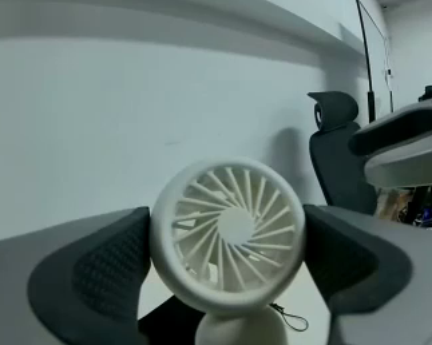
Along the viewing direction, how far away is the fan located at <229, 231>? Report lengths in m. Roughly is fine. 0.08 m
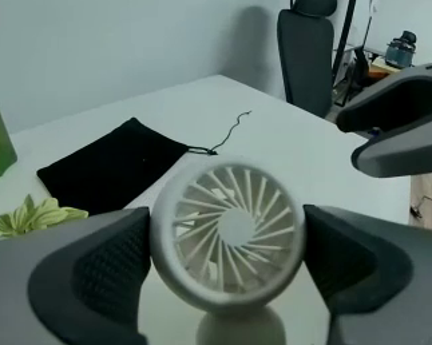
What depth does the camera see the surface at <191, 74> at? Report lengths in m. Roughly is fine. 0.64 m
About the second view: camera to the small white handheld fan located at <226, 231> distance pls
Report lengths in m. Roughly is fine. 0.08 m
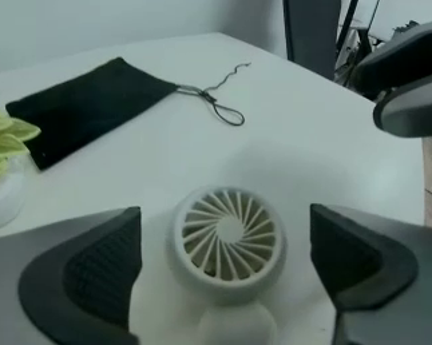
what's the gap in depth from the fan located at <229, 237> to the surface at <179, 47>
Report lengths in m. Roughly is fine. 0.29 m
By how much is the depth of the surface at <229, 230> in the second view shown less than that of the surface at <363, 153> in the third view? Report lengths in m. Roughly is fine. 0.15 m
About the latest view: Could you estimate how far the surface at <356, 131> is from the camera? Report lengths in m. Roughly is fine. 0.26 m
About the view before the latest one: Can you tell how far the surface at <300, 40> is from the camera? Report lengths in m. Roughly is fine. 0.57 m
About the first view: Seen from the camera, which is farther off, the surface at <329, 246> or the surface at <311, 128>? the surface at <311, 128>
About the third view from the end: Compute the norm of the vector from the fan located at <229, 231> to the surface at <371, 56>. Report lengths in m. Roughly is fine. 1.38 m
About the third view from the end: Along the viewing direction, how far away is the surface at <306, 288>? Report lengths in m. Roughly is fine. 0.40 m
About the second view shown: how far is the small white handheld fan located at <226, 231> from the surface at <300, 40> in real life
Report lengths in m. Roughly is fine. 0.74 m
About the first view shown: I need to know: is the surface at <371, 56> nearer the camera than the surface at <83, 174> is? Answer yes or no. no
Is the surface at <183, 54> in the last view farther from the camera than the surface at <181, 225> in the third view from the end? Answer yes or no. yes
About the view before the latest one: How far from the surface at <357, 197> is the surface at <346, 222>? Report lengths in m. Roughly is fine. 0.28 m
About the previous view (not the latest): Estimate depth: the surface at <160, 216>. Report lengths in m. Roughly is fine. 0.08 m
